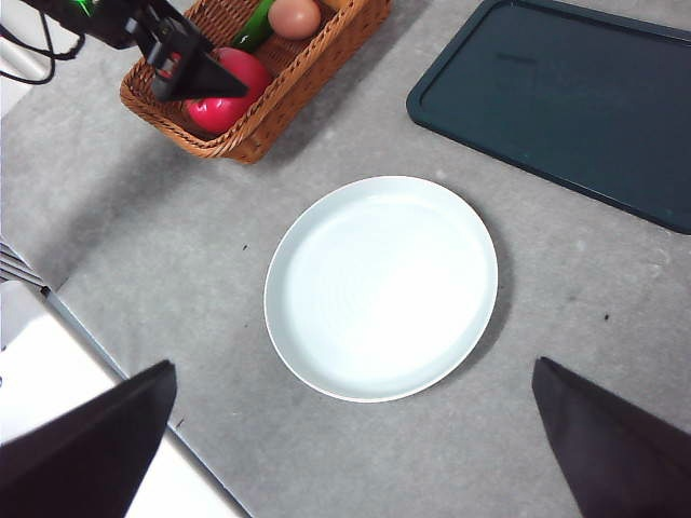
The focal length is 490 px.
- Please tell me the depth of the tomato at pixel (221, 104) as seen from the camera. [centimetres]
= 45.2
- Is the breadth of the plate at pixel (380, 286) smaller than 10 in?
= yep
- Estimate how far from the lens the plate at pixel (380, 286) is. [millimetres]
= 384
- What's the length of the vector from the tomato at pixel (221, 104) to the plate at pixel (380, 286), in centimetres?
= 22.9
